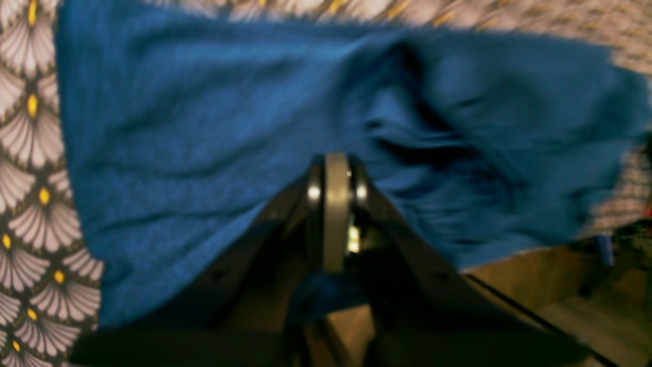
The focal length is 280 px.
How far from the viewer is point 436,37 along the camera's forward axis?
0.166 metres

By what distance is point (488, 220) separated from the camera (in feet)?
0.665

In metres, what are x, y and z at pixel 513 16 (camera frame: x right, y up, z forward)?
(0.133, 0.124, 0.199)

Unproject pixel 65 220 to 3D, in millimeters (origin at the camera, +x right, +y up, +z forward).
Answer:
(-112, -15, 116)

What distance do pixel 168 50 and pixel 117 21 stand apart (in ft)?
0.061

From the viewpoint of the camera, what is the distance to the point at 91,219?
117 mm

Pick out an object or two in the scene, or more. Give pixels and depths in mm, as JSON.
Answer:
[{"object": "T-shirt", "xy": [214, 133], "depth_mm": 125}]

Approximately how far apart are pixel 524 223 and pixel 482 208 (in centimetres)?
5.6

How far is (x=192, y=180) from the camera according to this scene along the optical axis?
0.126 metres

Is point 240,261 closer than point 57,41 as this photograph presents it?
Yes

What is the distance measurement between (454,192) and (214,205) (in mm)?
151

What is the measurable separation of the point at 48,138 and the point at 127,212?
4.0cm

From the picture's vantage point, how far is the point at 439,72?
0.530ft

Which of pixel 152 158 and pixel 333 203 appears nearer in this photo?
pixel 333 203

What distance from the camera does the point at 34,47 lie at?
10.1cm

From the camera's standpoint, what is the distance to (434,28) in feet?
0.554

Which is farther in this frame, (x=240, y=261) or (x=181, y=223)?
(x=181, y=223)

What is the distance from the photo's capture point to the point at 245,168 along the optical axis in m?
0.134
